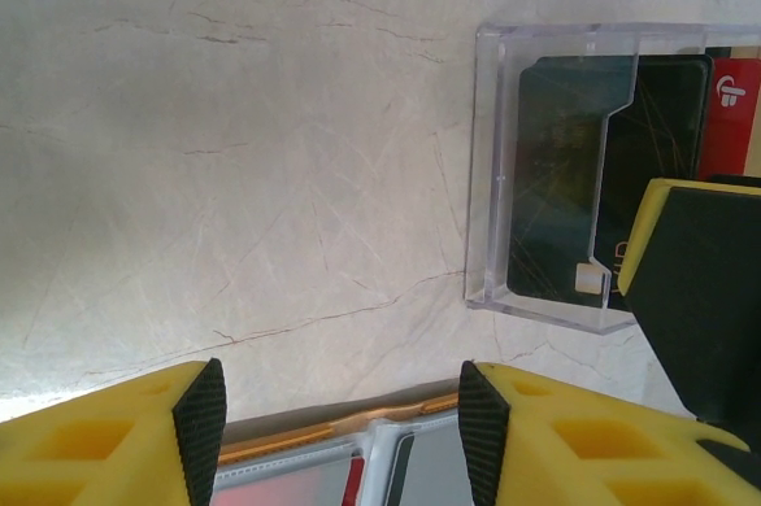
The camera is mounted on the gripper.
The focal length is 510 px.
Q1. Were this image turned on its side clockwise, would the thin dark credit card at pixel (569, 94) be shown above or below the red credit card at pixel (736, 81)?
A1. above

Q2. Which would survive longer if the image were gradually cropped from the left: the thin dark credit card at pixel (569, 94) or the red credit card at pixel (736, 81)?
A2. the red credit card

